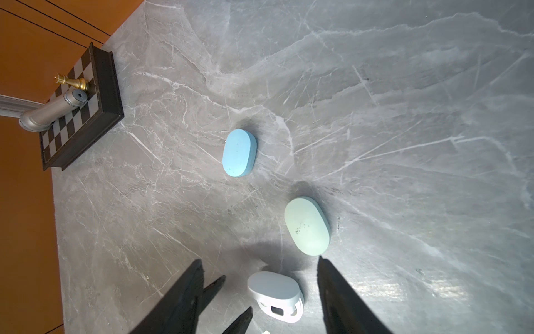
Estimate the width of the blue case seen at (242, 145): is it below 0.03 m? True or false?
Answer: False.
Moving the white charging case seen at (275, 290) toward the blue case seen at (242, 145): up or down, as seen in the picture?
Answer: Up.
